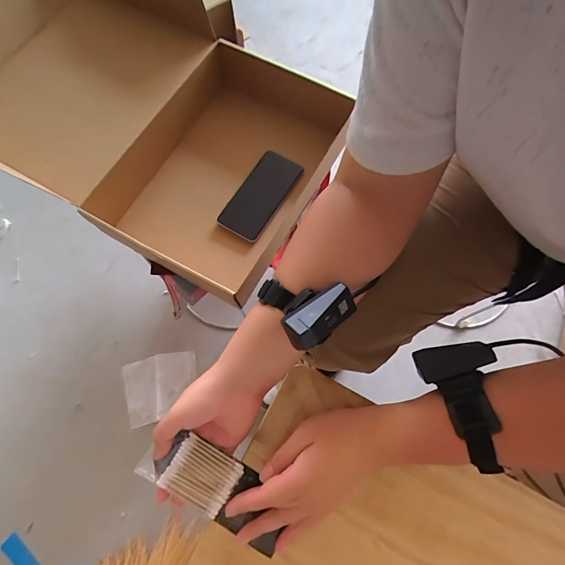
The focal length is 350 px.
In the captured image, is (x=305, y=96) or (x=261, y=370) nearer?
(x=261, y=370)

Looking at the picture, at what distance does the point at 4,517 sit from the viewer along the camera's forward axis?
2.636 feet

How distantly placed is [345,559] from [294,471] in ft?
0.393

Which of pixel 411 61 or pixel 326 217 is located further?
pixel 326 217

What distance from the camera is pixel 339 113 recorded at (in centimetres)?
61.7

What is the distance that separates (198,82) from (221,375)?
45.1 cm

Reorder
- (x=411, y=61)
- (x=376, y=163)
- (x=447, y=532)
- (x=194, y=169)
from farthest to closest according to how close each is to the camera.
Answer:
(x=194, y=169), (x=447, y=532), (x=376, y=163), (x=411, y=61)

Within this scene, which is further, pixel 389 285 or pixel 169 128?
pixel 169 128

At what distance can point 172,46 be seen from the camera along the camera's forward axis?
0.676 meters

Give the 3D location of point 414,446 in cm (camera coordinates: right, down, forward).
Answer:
(12.3, 15.3, 32.3)

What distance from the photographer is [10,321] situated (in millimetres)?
939

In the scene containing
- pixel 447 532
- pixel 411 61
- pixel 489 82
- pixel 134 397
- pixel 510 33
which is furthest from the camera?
pixel 134 397

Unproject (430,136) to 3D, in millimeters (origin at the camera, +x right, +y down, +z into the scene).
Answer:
(121, -120, 284)

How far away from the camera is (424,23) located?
22.5 centimetres

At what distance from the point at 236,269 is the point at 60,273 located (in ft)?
2.476

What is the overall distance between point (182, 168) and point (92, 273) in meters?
0.572

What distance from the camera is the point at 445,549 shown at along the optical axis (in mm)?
354

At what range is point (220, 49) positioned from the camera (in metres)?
0.538

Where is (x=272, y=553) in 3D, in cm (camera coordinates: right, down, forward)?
(-1.0, 27.7, 35.3)

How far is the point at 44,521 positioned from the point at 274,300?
2.896 ft

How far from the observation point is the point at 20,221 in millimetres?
1074

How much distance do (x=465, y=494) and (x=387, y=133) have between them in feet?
1.245

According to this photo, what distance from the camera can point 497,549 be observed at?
0.356 m
